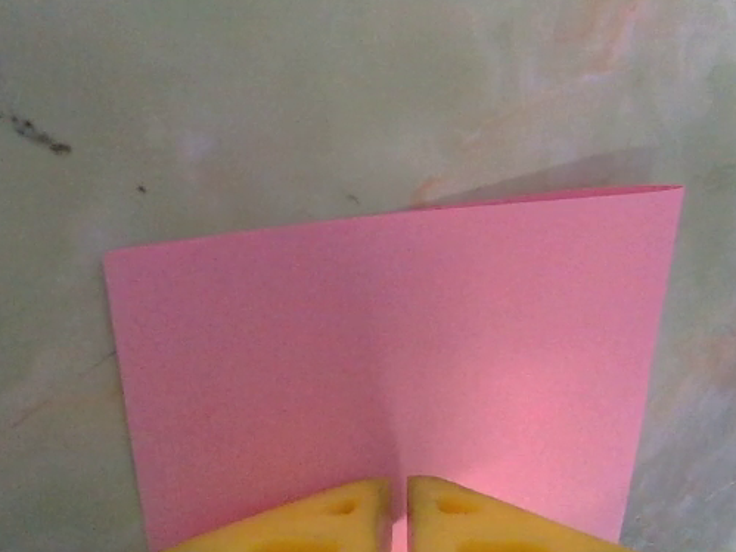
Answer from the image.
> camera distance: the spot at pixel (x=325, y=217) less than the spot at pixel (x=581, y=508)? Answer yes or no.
yes
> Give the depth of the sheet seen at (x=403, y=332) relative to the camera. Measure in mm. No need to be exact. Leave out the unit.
84
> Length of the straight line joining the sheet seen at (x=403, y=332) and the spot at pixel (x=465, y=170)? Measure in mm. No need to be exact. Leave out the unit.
26
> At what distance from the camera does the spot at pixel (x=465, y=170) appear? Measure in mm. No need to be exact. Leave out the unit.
87
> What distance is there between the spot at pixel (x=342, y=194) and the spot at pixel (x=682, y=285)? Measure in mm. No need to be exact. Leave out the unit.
94
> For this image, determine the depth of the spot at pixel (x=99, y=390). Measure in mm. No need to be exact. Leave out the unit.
65
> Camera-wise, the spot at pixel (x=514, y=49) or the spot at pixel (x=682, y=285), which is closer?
spot at pixel (x=514, y=49)
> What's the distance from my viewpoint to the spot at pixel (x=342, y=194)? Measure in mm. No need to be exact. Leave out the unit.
76
